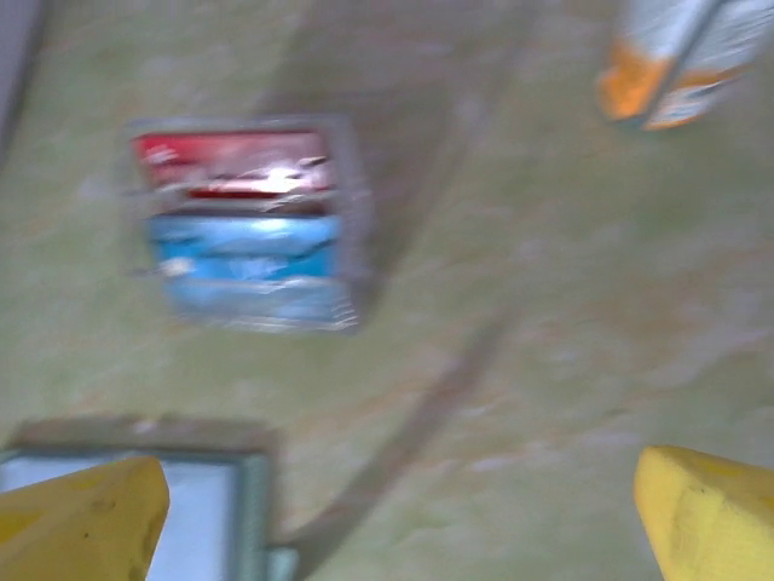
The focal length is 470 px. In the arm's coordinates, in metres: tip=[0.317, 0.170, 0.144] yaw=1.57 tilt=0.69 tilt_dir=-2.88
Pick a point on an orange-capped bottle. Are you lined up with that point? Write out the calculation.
Orange-capped bottle: pixel (681, 51)
Going straight down, the gripper lands at: (460, 431)
Gap right in the picture ≈ 0.096 m
Gap up in the picture ≈ 0.138 m
Picture right, in the arm's axes = (cos(yaw), sin(yaw)) = (cos(1.57), sin(1.57)) = (0.001, 1.000)
Picture up, in the arm's axes = (-sin(yaw), cos(yaw)) = (-1.000, 0.001)
Move = gap right × picture right + gap up × picture up = 0.096 × (0.001, 1.000) + 0.138 × (-1.000, 0.001) = (-0.138, 0.096) m
Goal = tip + move = (0.317, 0.170) + (-0.138, 0.096) = (0.179, 0.266) m
Distance to move = √((-0.138)² + 0.096²) = 0.168 m
Lined up (within 0.02 m)? 0.168 ≥ 0.02, so no
